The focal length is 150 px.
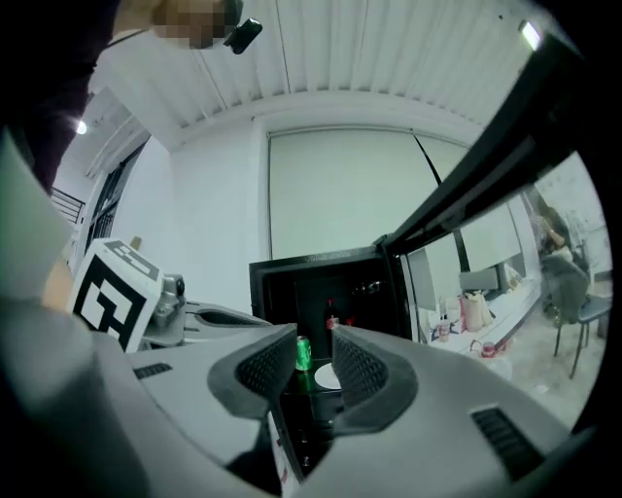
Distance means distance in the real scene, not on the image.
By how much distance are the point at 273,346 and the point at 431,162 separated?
216.7 cm

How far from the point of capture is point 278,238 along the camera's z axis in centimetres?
109.5

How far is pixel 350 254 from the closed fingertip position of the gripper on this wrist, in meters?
0.285

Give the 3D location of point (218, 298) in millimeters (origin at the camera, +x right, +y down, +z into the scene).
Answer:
(-608, 307, 815)

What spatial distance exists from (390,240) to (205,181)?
4.795 ft

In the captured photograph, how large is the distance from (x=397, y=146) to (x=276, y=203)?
1.540 meters

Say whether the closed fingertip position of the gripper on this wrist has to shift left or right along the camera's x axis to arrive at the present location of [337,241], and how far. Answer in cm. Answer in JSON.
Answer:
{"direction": "right", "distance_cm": 18.9}

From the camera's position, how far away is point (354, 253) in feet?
1.211

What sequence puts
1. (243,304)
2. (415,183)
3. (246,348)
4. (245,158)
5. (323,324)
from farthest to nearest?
(415,183), (245,158), (243,304), (323,324), (246,348)

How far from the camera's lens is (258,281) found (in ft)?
1.207

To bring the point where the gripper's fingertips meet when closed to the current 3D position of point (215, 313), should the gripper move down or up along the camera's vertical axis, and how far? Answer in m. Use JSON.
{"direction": "down", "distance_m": 0.025}

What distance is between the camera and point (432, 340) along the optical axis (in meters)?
0.857

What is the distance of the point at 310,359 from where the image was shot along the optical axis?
475 millimetres

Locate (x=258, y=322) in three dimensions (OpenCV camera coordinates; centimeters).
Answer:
(-6.8, 8.9, 16.4)

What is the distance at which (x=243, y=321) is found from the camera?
16.3 cm

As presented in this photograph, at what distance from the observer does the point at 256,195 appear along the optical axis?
97.2 cm

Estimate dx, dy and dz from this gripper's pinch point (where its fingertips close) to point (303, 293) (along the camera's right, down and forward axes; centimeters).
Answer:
(-3.9, 14.6, 55.2)

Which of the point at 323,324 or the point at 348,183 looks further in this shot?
the point at 348,183

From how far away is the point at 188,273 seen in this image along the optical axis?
85.8cm

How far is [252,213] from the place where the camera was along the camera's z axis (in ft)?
3.068

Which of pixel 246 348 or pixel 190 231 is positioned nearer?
pixel 246 348

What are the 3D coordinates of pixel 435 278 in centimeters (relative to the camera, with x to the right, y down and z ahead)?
(106.9, 25.1, 105.8)

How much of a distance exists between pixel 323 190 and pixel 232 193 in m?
0.733

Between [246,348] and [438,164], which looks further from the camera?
[438,164]

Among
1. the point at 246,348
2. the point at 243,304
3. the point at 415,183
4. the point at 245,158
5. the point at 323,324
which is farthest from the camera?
the point at 415,183

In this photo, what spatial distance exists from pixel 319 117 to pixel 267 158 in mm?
746

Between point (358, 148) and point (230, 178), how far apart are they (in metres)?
1.280
